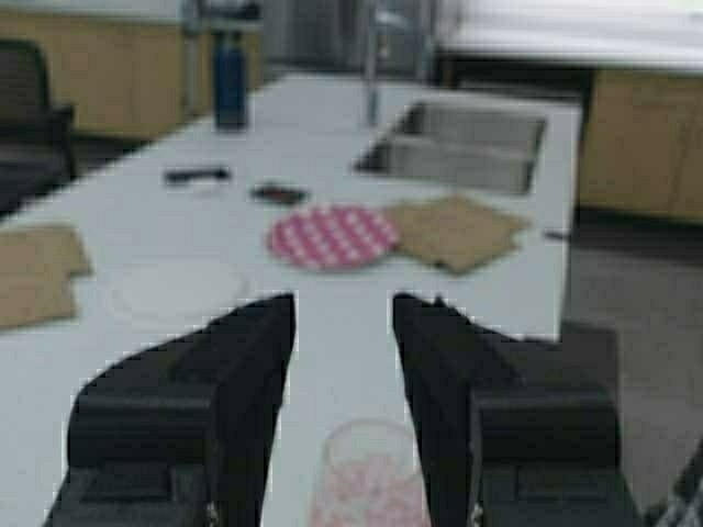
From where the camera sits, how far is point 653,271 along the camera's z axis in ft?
9.93

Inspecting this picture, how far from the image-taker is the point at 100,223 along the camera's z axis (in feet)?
4.08

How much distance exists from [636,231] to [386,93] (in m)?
1.79

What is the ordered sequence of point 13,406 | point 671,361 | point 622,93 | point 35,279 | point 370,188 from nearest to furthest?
point 13,406 < point 35,279 < point 370,188 < point 671,361 < point 622,93

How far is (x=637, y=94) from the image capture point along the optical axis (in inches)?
126.76

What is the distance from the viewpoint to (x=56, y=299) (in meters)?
1.00

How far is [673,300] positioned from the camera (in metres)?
2.81

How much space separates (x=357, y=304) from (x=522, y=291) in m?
0.25

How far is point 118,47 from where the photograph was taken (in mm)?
3911

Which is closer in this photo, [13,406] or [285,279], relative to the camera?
[13,406]

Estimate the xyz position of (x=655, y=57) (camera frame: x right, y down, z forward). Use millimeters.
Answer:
(1291, -988, 3132)

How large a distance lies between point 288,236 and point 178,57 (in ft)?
9.75

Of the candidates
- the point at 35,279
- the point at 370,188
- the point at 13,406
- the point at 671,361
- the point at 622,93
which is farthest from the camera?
the point at 622,93

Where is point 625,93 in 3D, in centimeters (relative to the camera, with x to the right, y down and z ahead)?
(120.0, -85.8, 322.8)

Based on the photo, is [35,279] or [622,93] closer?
[35,279]

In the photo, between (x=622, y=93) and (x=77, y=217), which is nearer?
(x=77, y=217)

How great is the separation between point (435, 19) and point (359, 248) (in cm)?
228.6

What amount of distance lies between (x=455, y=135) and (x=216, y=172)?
0.83 meters

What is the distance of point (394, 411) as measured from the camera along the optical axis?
0.82m

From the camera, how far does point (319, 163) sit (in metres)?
1.57

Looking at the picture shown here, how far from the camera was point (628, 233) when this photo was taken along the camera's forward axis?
3377 millimetres

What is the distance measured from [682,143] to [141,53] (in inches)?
108.04

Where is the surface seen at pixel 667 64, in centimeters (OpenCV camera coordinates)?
(131.7, -94.1, 307.2)
